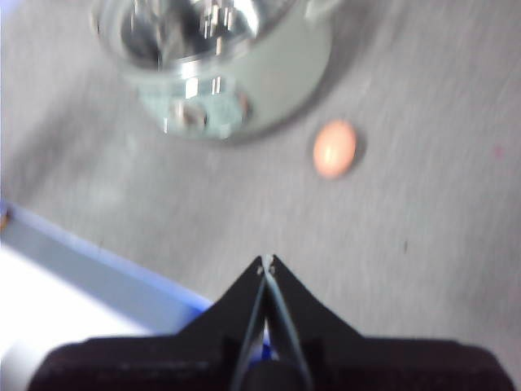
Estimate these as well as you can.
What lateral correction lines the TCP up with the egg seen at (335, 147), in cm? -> Around 7.1 cm to the right.
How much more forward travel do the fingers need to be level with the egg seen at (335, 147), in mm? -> Close to 251 mm.
